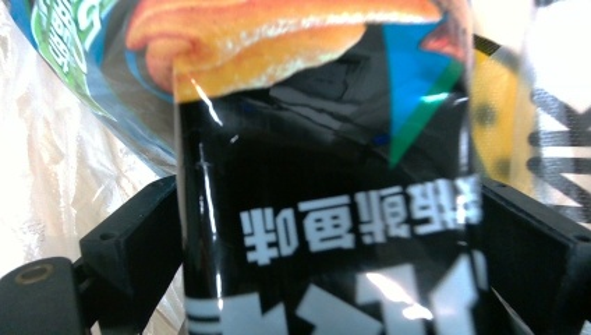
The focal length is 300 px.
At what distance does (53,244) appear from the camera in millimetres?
121

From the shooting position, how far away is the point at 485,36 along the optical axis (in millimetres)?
130

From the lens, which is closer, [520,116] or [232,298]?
[232,298]

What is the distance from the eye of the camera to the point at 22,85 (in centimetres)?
11.4

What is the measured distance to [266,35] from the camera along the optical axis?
42 mm

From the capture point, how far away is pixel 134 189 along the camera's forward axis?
129 millimetres

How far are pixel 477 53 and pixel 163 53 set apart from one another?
14.1 centimetres

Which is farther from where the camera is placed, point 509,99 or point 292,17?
point 509,99

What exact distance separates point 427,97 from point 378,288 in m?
0.023

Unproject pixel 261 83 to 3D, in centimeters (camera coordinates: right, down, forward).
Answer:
(-0.4, -1.1, 3.7)

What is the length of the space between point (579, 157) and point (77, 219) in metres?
0.194

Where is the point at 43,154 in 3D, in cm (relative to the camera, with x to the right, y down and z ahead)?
(-9.9, -0.6, 11.8)

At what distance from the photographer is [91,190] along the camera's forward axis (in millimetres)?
125

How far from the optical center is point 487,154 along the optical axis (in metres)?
0.135

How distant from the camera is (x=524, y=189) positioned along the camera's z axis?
0.120m

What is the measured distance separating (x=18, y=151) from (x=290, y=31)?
129 millimetres

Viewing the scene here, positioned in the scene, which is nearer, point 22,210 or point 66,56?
point 66,56

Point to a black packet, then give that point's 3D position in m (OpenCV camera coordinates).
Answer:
[328,210], at (0.004, 0.005, 0.033)
